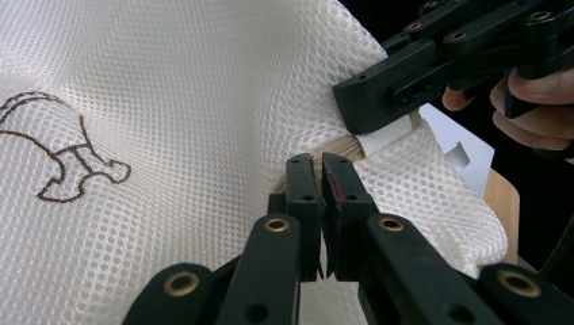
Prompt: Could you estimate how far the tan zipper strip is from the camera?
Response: 11.6 centimetres.

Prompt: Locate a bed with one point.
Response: I don't see the bed anywhere in the frame.

